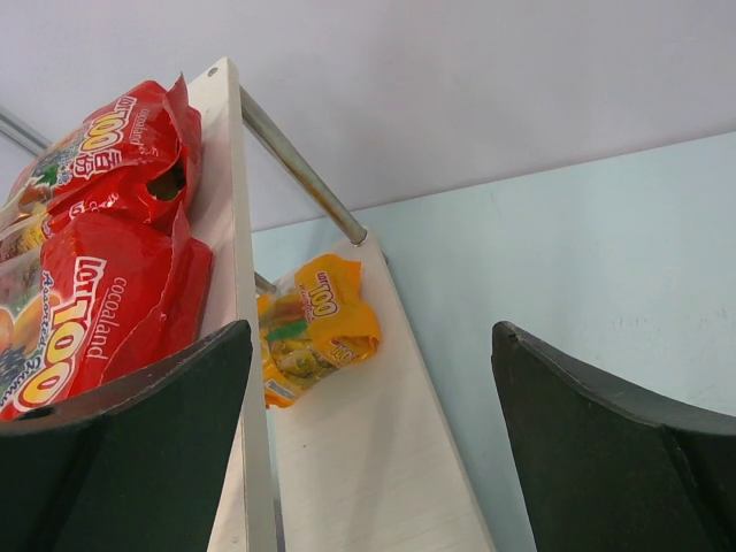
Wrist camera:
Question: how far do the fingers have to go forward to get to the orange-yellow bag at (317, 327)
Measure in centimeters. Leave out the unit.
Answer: 18.8

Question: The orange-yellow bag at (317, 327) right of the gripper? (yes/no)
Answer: no

